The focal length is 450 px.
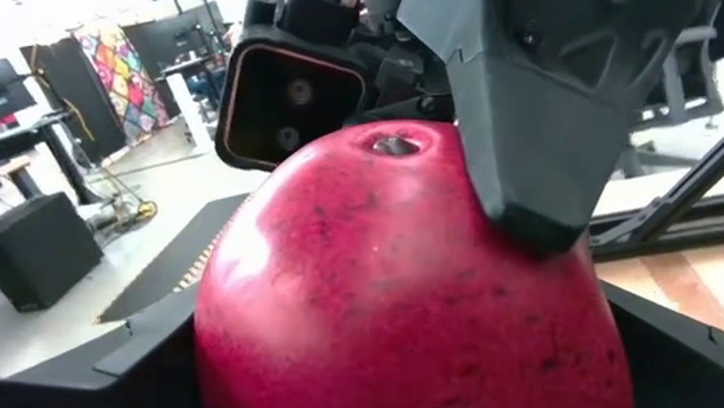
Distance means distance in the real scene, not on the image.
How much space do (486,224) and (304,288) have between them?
30 mm

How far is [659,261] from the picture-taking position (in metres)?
0.488

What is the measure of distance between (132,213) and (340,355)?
14.047ft

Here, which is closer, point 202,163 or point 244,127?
point 244,127

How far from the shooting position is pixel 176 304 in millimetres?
82

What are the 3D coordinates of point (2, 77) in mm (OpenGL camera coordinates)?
(-2776, 977, -3503)

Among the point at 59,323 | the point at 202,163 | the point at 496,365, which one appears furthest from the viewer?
the point at 202,163

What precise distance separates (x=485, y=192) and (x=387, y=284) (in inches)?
0.87

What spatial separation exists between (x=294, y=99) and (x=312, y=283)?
0.370ft

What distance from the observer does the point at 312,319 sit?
0.207ft

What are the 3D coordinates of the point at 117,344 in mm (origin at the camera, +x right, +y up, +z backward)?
(-36, -21, -66)

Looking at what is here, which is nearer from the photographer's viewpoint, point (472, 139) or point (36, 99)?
point (472, 139)

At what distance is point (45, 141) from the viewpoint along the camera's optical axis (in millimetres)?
3790

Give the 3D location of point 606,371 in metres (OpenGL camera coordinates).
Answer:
(0.035, -0.024, -0.064)

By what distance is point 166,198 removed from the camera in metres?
4.167

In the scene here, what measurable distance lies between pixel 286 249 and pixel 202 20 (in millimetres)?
5925

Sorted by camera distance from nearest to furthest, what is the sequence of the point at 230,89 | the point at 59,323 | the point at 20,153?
the point at 230,89, the point at 59,323, the point at 20,153

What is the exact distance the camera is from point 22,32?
14.971 feet

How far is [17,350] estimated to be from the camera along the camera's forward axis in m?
2.519

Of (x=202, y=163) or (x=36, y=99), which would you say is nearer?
(x=36, y=99)

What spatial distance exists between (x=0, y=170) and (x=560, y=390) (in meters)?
4.012

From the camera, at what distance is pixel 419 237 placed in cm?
6.8

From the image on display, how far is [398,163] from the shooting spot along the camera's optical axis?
7.9 cm
